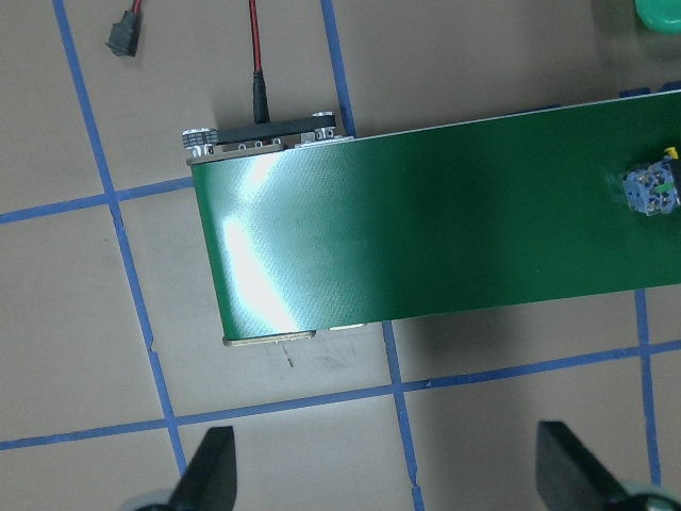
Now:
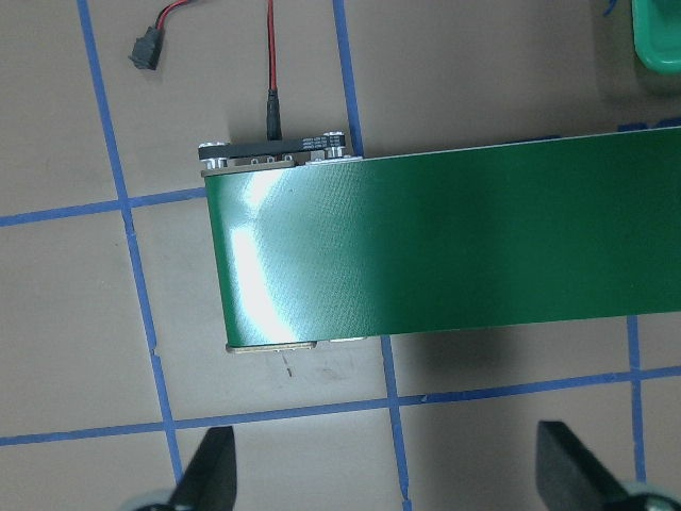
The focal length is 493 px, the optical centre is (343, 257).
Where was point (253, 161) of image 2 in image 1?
[240, 146]
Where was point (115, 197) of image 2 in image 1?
[101, 191]
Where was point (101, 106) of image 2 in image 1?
[81, 97]
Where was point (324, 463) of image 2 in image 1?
[330, 453]
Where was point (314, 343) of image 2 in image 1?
[313, 332]
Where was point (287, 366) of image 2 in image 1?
[288, 357]
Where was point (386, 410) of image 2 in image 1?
[391, 397]
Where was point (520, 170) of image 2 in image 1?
[520, 143]
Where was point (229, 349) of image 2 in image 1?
[226, 343]
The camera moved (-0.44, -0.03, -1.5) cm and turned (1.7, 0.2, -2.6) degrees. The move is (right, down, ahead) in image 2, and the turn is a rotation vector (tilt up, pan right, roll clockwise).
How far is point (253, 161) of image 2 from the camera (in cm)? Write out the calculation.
Same point in image 1: (240, 146)
Lens distortion: small
Corrected for the turn = (240, 146) rotated by (-1.7, -0.2, 2.6) degrees = (244, 157)
Disparity in x = 244 - 253 = -9 px, too small to triangulate
Depth ≈ 41.8 cm
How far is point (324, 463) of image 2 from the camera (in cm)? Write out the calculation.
Same point in image 1: (330, 453)
Lens distortion: small
Corrected for the turn = (330, 453) rotated by (-1.7, -0.2, 2.6) degrees = (319, 469)
Disparity in y = 469 - 463 = 6 px, too small to triangulate
Depth ≈ 52.5 cm
